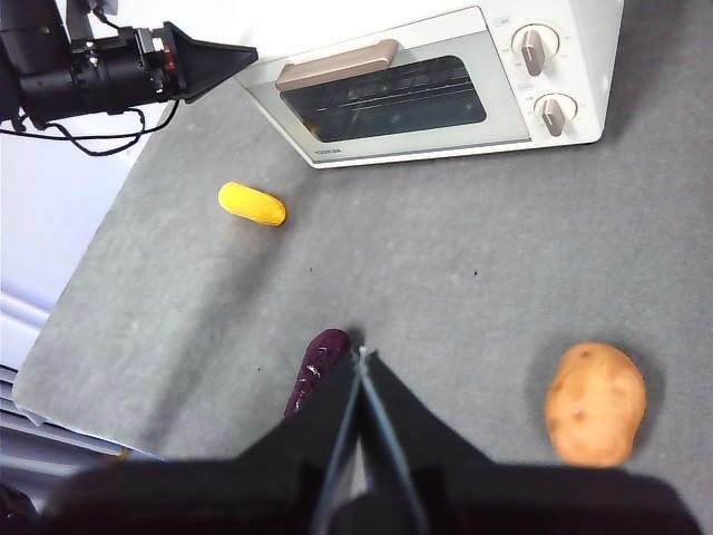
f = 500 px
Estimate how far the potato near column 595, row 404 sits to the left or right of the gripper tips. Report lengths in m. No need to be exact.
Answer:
right by 0.16 metres
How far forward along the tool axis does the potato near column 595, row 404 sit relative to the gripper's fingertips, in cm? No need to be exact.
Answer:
around 18 centimetres
